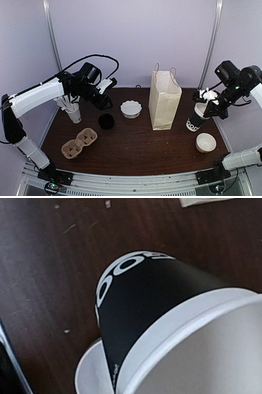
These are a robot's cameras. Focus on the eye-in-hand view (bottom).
Q: From the camera, how far is the paper cup at <181, 311>?
A: About 3.7 in.
Q: What is the direct line distance between point <43, 296> and the paper cup at <181, 311>?
A: About 11.0 in.
Q: Estimate the camera's range to point <159, 322>.
A: About 3.8 in.
Q: What's the range from the camera to point <3, 335>?
A: About 13.5 in.
Q: How far is point <18, 213> from me, looking through this camera?
A: About 12.7 in.
Q: Find the distance between point <33, 216> and the camera.
A: About 12.8 in.
